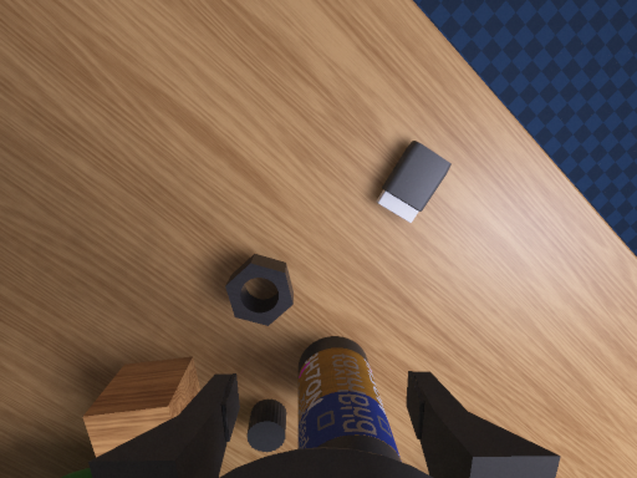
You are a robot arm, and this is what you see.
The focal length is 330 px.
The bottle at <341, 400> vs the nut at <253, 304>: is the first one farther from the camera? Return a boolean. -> false
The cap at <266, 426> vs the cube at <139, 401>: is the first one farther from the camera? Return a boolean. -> true
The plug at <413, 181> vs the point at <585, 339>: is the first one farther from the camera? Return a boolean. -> false
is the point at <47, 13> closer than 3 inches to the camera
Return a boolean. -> false
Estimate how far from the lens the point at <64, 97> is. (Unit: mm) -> approx. 195 millimetres
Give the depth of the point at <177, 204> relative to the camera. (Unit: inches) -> approx. 8.4 inches
